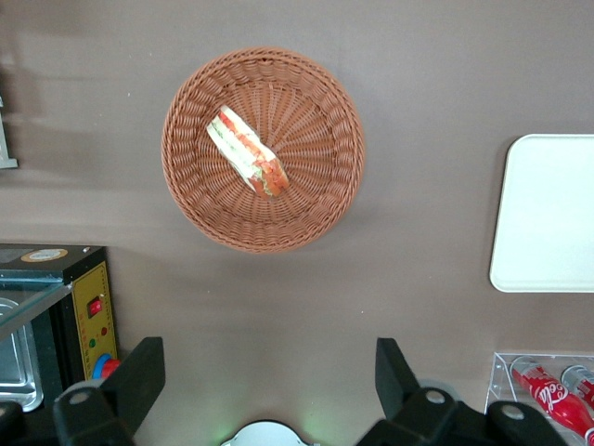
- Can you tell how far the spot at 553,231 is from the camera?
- Approximately 59.9 centimeters
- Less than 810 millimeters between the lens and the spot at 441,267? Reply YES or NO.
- YES
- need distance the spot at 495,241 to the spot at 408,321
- Approximately 20.1 centimeters
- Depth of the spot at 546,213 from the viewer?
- Approximately 59.2 centimeters
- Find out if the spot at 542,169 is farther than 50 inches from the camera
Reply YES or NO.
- NO
